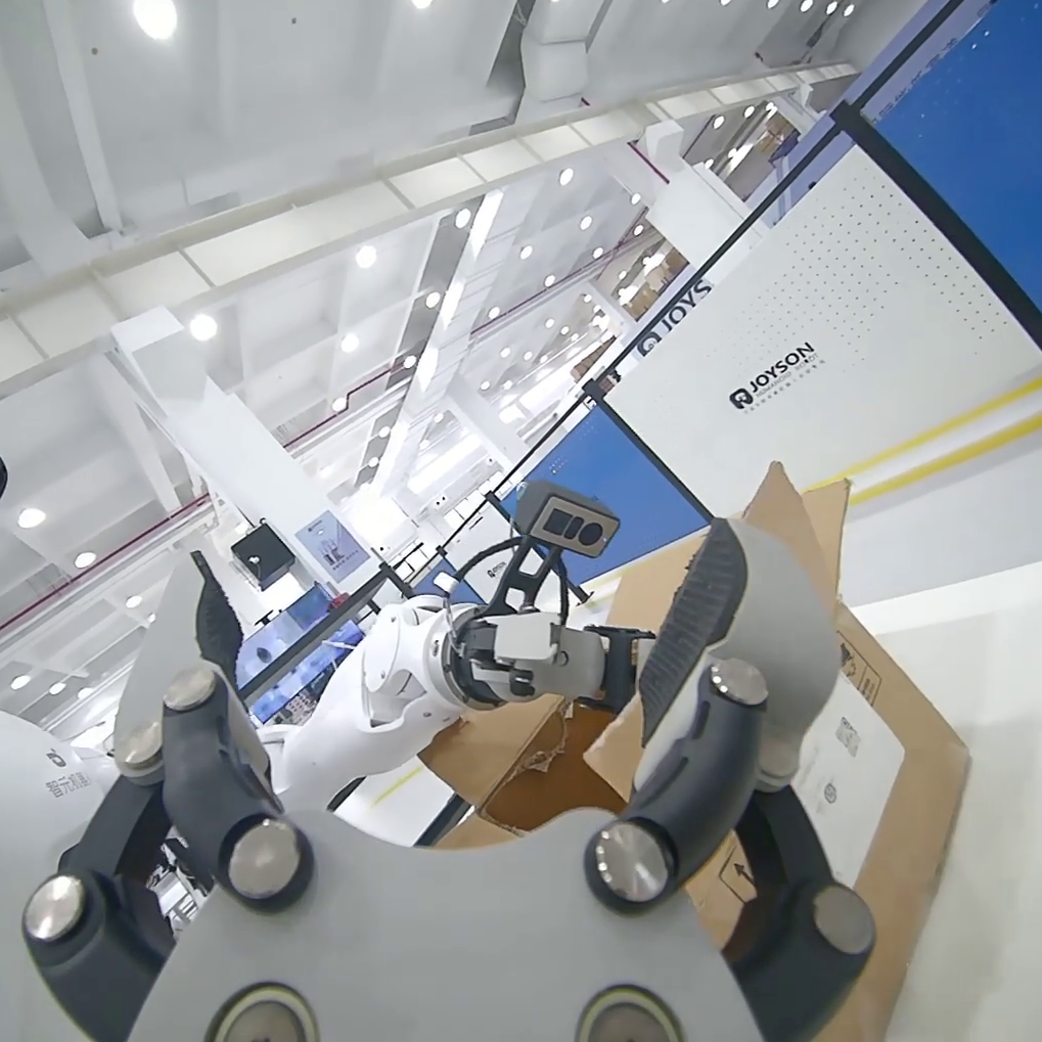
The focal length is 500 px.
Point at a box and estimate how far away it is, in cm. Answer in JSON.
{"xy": [531, 762], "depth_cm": 50.9}
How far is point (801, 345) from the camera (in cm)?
194.9
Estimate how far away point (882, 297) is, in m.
1.663
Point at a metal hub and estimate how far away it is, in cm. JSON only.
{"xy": [627, 852], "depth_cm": 6.0}
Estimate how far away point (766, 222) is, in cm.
178.9
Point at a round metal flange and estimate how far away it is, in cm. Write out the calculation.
Location: (272, 1013)
Edge pixels: (223, 1013), (311, 1013)
Apparent size = 311 − 223 = 88 px
Real size ≈ 1.0 cm
Distance = focal length × real size / apparent size = 500 × 1.0 / 88 = 5.7 cm
